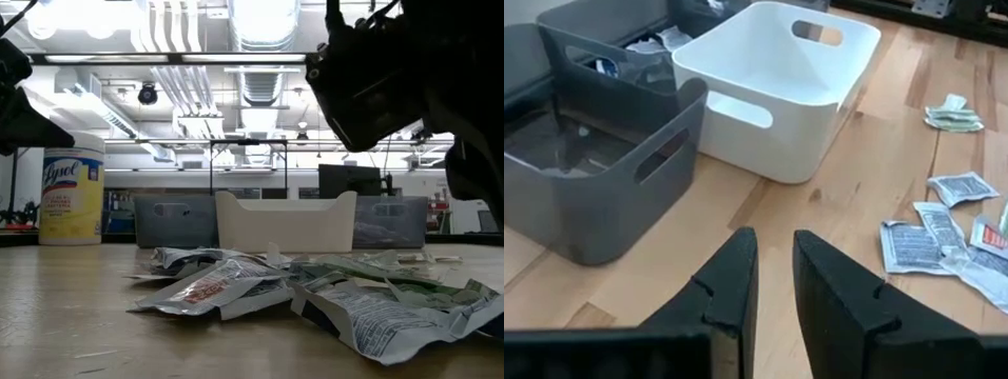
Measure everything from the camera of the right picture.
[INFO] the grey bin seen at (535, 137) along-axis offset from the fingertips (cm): 27
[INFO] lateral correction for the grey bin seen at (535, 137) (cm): left by 20
